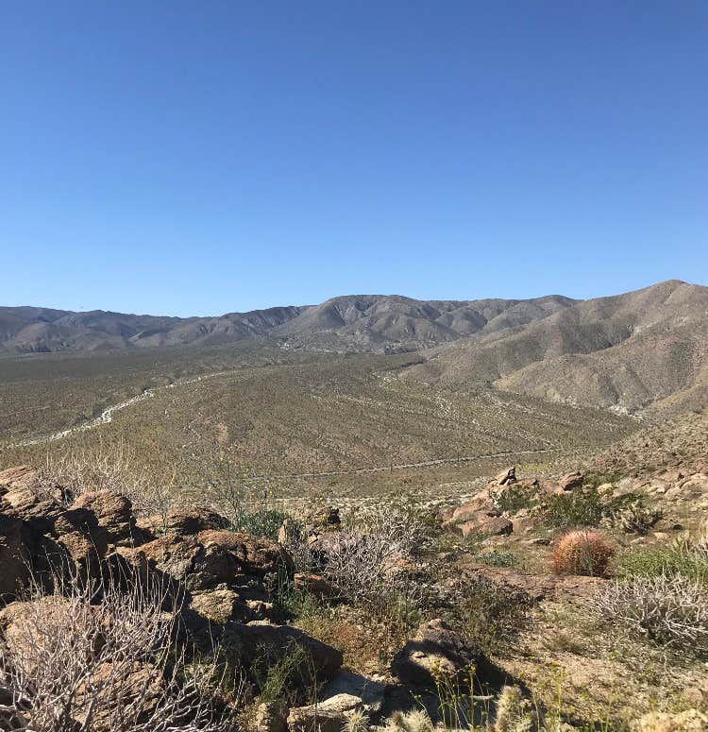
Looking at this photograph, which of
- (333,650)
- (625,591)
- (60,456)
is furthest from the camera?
(60,456)

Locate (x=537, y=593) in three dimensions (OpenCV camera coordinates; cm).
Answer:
(249, 309, 649)

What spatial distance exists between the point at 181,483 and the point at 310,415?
20.7 m

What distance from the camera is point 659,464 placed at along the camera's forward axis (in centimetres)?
1446

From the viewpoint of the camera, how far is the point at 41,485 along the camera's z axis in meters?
6.96

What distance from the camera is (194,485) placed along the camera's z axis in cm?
2694

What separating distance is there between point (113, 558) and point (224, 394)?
51180mm

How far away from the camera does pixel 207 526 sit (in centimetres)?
667

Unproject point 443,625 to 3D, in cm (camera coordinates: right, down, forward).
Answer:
(93, 270, 497)

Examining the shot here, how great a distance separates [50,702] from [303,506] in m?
15.8

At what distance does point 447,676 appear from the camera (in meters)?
4.05

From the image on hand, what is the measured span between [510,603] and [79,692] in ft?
16.5

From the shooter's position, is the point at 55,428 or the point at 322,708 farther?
the point at 55,428

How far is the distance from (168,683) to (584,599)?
5.13 meters

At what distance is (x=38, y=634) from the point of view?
2.83 m

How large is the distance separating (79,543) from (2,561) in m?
0.62

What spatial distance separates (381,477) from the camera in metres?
29.8

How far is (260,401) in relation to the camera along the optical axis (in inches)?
2032

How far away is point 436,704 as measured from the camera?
3859 millimetres

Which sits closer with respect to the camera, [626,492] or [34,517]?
[34,517]

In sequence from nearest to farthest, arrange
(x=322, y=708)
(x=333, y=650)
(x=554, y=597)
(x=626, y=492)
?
1. (x=322, y=708)
2. (x=333, y=650)
3. (x=554, y=597)
4. (x=626, y=492)

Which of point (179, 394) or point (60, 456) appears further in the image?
point (179, 394)

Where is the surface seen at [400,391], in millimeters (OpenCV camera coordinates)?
(6078, 3315, 62188)
